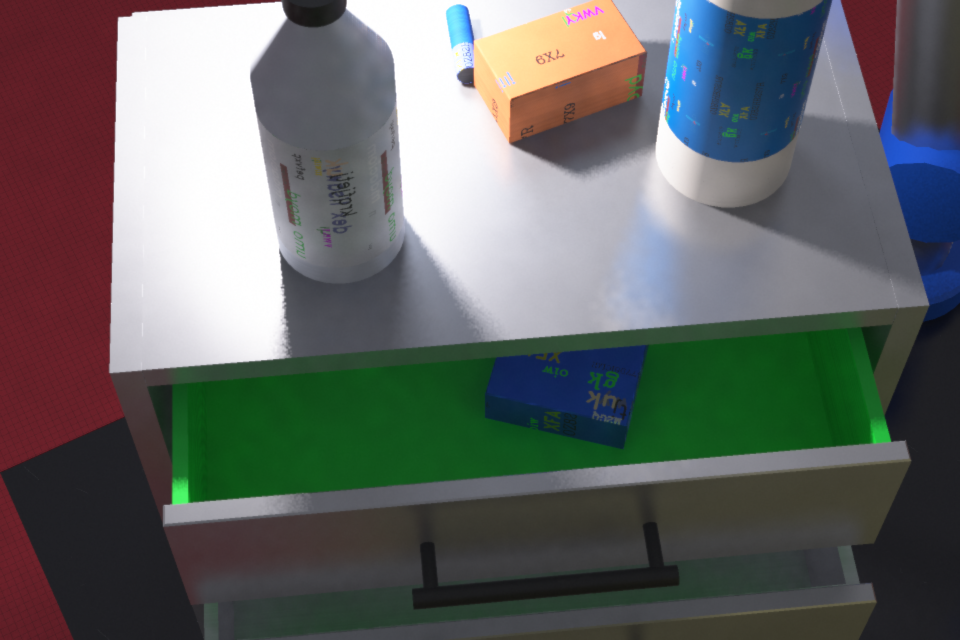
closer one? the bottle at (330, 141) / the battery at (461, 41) the bottle
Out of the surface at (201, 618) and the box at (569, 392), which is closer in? the box at (569, 392)
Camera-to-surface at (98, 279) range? ~2421 millimetres
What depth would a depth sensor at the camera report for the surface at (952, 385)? ~1439 millimetres
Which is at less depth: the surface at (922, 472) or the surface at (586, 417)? the surface at (586, 417)
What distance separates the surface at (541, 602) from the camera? ~1053 millimetres
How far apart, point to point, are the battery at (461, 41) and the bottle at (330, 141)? ~201 millimetres
